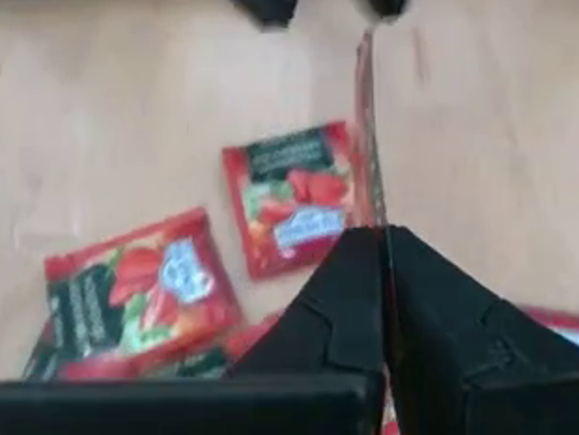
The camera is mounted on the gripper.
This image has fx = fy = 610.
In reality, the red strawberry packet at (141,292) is 3in wide.
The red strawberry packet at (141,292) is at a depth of 10in.
